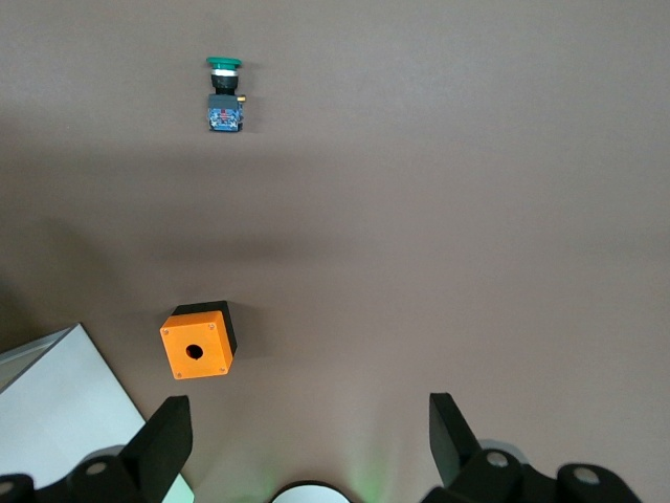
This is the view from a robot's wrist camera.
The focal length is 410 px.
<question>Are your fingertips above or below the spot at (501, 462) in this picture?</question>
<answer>above</answer>
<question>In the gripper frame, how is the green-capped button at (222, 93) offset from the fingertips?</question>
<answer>left: 0.117 m / up: 0.205 m / forward: 0.321 m</answer>
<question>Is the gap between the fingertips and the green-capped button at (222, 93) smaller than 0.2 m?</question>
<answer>no</answer>
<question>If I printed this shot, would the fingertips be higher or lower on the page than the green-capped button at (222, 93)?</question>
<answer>lower</answer>
